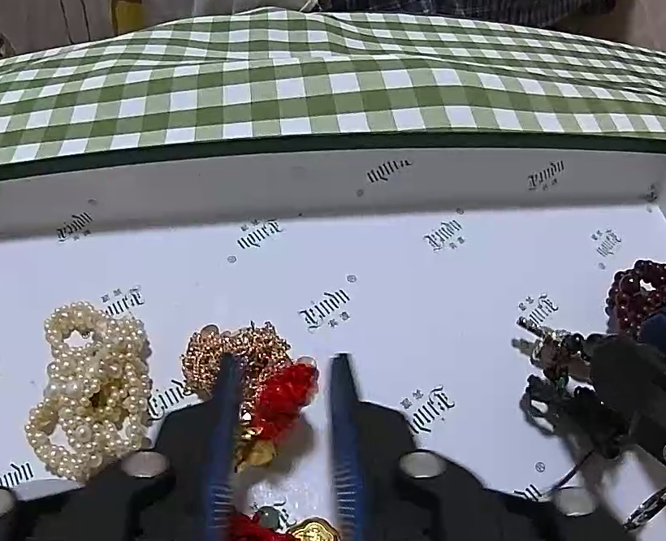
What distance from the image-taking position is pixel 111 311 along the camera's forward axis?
16.0cm

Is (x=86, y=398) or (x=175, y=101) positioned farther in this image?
(x=175, y=101)

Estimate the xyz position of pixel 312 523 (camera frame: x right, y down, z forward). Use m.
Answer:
(-0.004, 0.064, 0.116)

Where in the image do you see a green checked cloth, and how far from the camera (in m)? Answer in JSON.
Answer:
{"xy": [286, 80], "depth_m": 0.252}

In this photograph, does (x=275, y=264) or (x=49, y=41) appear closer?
(x=275, y=264)

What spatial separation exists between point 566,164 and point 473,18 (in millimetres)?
528

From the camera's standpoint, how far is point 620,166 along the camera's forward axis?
19.8 centimetres

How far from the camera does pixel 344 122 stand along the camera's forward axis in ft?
0.787

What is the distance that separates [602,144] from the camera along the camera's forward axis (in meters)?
0.191

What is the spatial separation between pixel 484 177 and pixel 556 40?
0.312 m

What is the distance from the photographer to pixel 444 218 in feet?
0.646

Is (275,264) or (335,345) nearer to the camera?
(335,345)

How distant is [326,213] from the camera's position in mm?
195

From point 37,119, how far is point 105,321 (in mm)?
166

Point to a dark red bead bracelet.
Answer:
(659,292)

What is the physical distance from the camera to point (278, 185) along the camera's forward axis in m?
0.184

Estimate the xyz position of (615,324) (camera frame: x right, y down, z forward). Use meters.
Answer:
(0.102, 0.020, 0.160)

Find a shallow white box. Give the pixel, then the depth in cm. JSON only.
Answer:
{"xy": [367, 178], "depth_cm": 18.8}

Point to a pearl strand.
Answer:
(91, 381)

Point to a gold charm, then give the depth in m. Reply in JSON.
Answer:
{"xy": [322, 538], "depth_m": 0.112}

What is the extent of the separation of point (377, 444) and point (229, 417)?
30mm

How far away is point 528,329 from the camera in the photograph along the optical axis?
0.164 m
